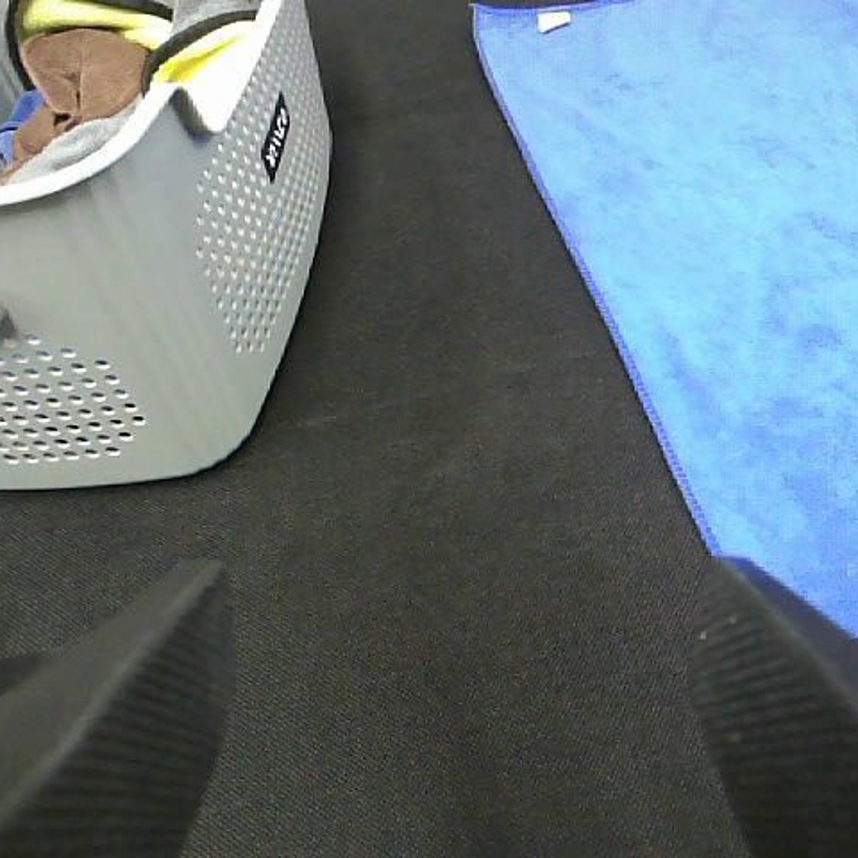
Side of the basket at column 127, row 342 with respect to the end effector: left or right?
left
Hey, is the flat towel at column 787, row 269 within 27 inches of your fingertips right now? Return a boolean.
true
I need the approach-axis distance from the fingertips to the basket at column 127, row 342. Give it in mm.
257
